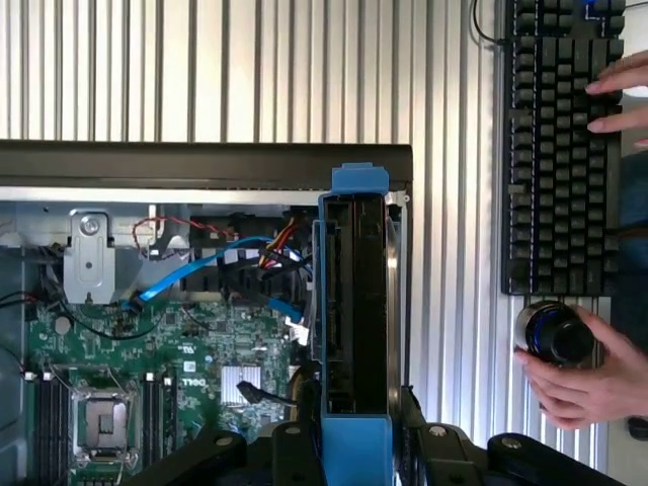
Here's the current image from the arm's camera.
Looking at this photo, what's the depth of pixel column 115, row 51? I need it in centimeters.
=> 47.4 centimeters
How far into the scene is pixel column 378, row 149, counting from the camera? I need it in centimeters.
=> 30.5 centimeters
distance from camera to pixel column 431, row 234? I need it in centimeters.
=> 47.6 centimeters
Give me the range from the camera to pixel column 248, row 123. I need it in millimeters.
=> 475 millimeters
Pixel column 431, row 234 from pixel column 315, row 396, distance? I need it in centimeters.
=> 37.7 centimeters
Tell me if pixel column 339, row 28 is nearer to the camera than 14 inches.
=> nope
